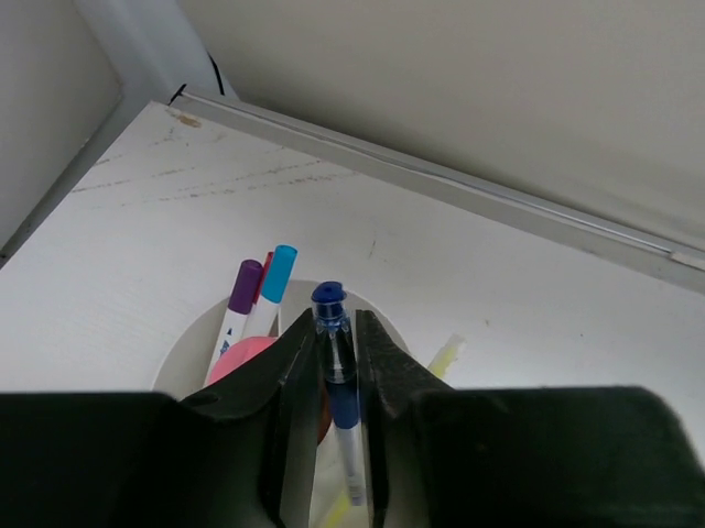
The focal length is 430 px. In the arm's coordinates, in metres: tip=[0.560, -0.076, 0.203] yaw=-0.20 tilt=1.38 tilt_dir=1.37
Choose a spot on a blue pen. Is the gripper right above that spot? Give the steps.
Blue pen: at (328, 297)
Spot straight below the gripper: (338, 317)
Offset right in the picture ≈ -0.001 m
Offset up in the picture ≈ -0.006 m (measured parallel to the ground, though from here the point appears above the landing spot)
Picture right, in the arm's axes = (cos(yaw), sin(yaw)) = (cos(-0.20), sin(-0.20)) = (0.980, -0.199)
Picture up, in the arm's axes = (-sin(yaw), cos(yaw)) = (0.199, 0.980)
Move = offset right × picture right + offset up × picture up = -0.001 × (0.980, -0.199) + (-0.006) × (0.199, 0.980) = (-0.002, -0.006) m
New position = tip + move = (0.560, -0.076) + (-0.002, -0.006) = (0.558, -0.082) m
Length of the move = √((-0.002)² + (-0.006)²) = 0.006 m
Lined up (within 0.02 m)? 0.006 < 0.02, so yes
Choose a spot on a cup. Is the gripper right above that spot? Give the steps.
Cup: at (182, 358)
Spot straight below the gripper: (338, 317)
Offset right in the picture ≈ -0.098 m
Offset up in the picture ≈ 0.016 m (measured parallel to the ground, though from here the point appears below the landing spot)
Picture right, in the arm's axes = (cos(yaw), sin(yaw)) = (cos(-0.20), sin(-0.20)) = (0.980, -0.199)
Picture up, in the arm's axes = (-sin(yaw), cos(yaw)) = (0.199, 0.980)
Move = offset right × picture right + offset up × picture up = -0.098 × (0.980, -0.199) + 0.016 × (0.199, 0.980) = (-0.093, 0.035) m
New position = tip + move = (0.560, -0.076) + (-0.093, 0.035) = (0.467, -0.041) m
Length of the move = √((-0.093)² + 0.035²) = 0.099 m
Lined up (within 0.02 m)? 0.099 ≥ 0.02, so no
